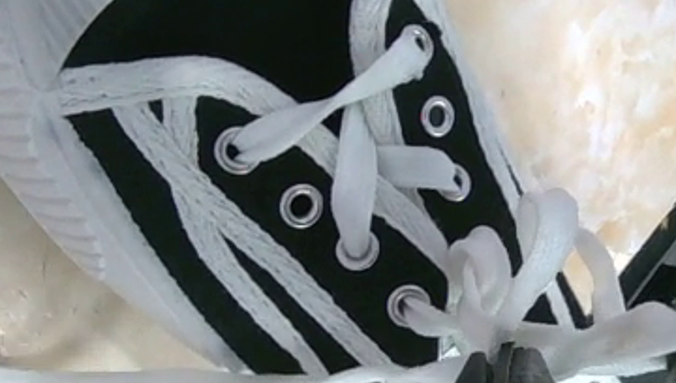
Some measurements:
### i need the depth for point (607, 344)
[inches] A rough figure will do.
5 in

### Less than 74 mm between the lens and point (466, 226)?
No

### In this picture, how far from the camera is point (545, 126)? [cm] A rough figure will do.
27 cm

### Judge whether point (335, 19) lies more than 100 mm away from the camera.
Yes

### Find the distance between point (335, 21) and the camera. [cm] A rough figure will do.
17 cm

